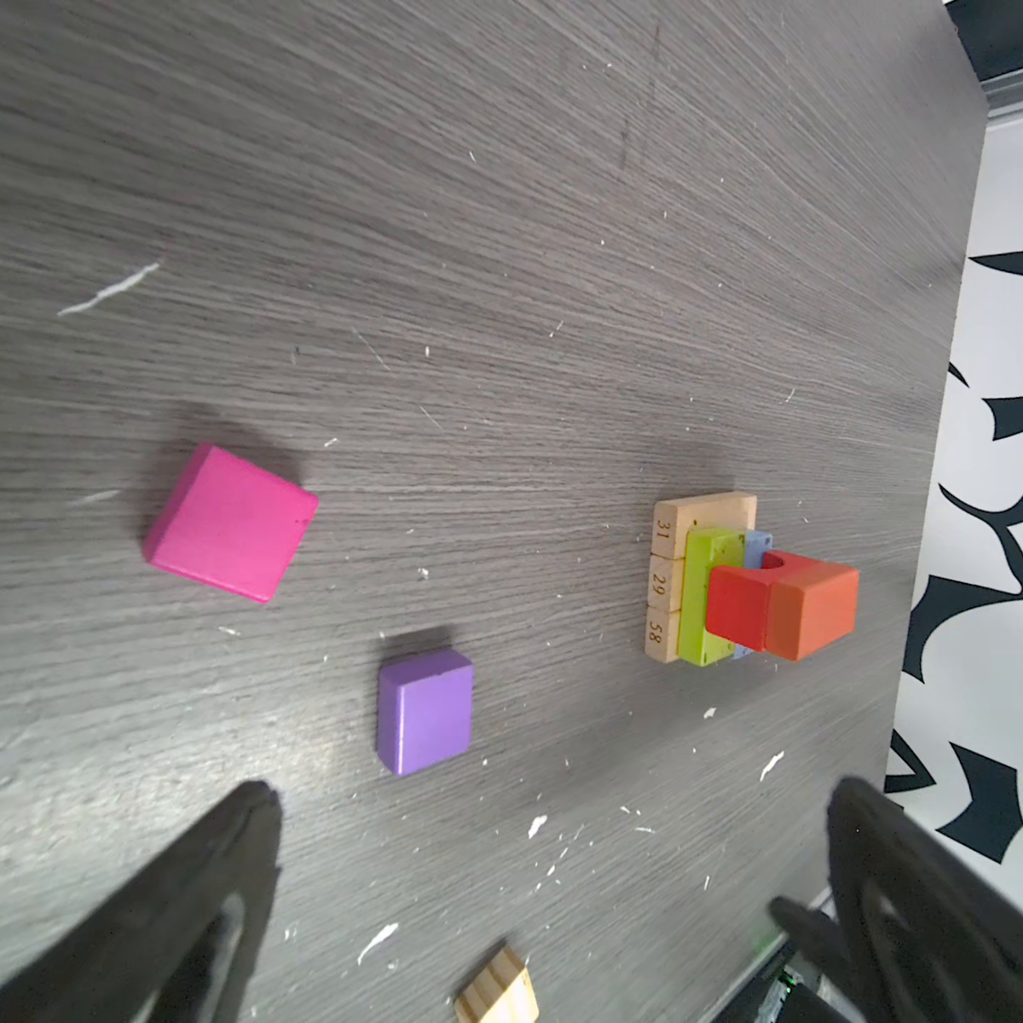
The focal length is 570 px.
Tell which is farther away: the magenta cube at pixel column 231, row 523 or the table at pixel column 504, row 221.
The table.

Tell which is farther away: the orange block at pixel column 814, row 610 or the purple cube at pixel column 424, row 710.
The orange block.

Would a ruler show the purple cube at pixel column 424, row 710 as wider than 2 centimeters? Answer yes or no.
Yes.

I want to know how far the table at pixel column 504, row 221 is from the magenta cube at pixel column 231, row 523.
130 millimeters.

